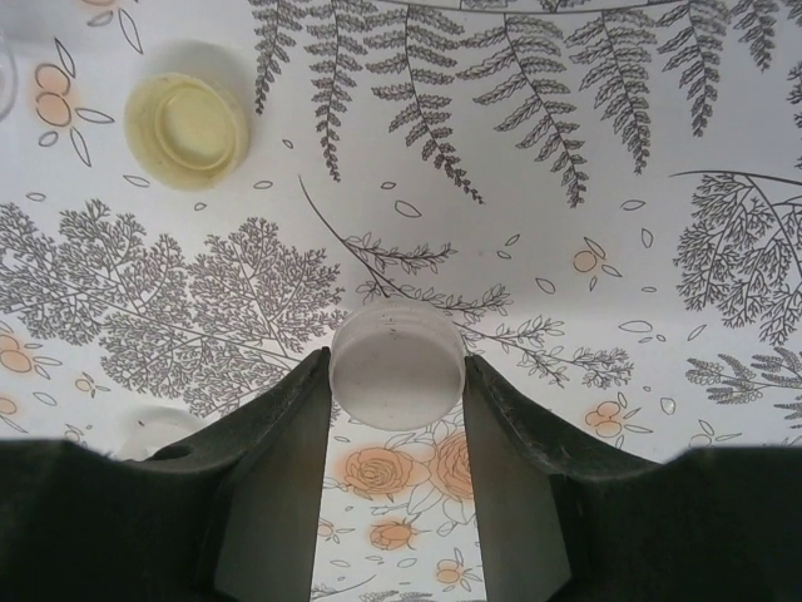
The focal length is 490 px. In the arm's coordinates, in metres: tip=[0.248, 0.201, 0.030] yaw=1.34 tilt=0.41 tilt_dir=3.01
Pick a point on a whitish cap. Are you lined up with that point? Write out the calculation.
Whitish cap: pixel (397, 361)
Going straight down, the gripper lands at: (397, 362)
Error right in the image ≈ 0.001 m
Error up in the image ≈ 0.008 m
Image right, in the arm's axes = (cos(yaw), sin(yaw)) = (cos(1.34), sin(1.34)) = (0.229, 0.973)
Image up, in the arm's axes = (-sin(yaw), cos(yaw)) = (-0.973, 0.229)
Move = error right * image right + error up * image up = 0.001 * (0.229, 0.973) + 0.008 * (-0.973, 0.229) = (-0.008, 0.003) m
New position = tip + move = (0.248, 0.201) + (-0.008, 0.003) = (0.240, 0.204) m
Length of the move = sqrt((-0.008)^2 + 0.003^2) = 0.009 m
Lined up (within 0.02 m)? 0.009 < 0.02, so yes
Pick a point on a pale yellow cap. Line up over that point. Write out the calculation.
Pale yellow cap: pixel (188, 126)
Going straight down, the gripper lands at: (397, 362)
Error right in the image ≈ -0.060 m
Error up in the image ≈ 0.066 m
Image right, in the arm's axes = (cos(yaw), sin(yaw)) = (cos(1.34), sin(1.34)) = (0.229, 0.973)
Image up, in the arm's axes = (-sin(yaw), cos(yaw)) = (-0.973, 0.229)
Move = error right * image right + error up * image up = -0.060 * (0.229, 0.973) + 0.066 * (-0.973, 0.229) = (-0.078, -0.043) m
New position = tip + move = (0.248, 0.201) + (-0.078, -0.043) = (0.170, 0.158) m
Length of the move = sqrt((-0.078)^2 + (-0.043)^2) = 0.089 m
Lined up before the move (within 0.02 m)? 0.089 >= 0.02, so no
